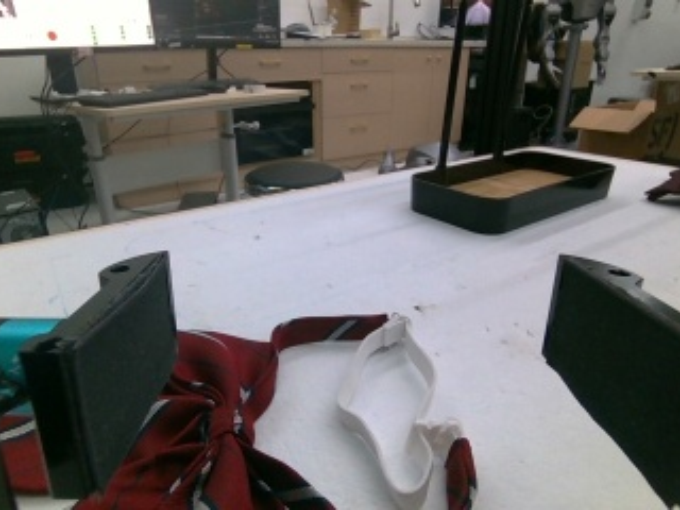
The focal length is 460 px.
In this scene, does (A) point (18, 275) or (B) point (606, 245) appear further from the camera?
(B) point (606, 245)

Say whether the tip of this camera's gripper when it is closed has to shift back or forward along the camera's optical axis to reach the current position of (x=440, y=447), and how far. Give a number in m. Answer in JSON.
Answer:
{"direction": "forward", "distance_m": 0.049}

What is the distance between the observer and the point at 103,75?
2147 millimetres

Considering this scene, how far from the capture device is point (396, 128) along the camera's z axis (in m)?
3.26

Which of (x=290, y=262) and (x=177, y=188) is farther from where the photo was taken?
(x=177, y=188)

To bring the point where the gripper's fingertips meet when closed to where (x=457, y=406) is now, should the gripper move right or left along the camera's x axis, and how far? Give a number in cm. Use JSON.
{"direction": "right", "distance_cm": 4.5}

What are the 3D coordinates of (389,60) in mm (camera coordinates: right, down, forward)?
(321, -1273, 3035)

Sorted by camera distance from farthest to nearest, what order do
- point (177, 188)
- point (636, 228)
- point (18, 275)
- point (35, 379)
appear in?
point (177, 188) > point (636, 228) > point (18, 275) > point (35, 379)

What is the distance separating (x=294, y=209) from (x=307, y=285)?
154mm

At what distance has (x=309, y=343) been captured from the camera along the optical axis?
234mm

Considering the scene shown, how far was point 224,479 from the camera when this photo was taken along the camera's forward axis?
0.14 metres

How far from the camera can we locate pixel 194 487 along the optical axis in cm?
13.8

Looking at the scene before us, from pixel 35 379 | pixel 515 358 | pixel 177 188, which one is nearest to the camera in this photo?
pixel 35 379

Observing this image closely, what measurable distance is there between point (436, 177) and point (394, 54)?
2.89 m

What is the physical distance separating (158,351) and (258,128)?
255.7 centimetres

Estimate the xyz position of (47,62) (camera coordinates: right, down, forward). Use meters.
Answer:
(-0.973, -0.640, 1.471)

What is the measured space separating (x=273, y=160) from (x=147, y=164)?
1.14 meters

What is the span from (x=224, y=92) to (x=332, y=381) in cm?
164.2

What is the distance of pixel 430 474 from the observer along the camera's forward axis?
15.1 cm

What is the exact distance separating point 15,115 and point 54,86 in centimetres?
97.8

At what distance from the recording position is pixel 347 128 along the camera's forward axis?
3.04 meters

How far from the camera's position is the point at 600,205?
44.7cm

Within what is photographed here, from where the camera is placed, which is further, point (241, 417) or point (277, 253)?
point (277, 253)

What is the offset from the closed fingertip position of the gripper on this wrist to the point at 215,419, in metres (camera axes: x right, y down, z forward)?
(-0.048, 0.051, 0.048)

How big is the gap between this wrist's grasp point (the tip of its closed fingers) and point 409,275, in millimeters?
196

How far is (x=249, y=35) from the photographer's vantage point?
73.10 inches

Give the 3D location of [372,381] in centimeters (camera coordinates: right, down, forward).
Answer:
(1.4, 5.7, 20.7)
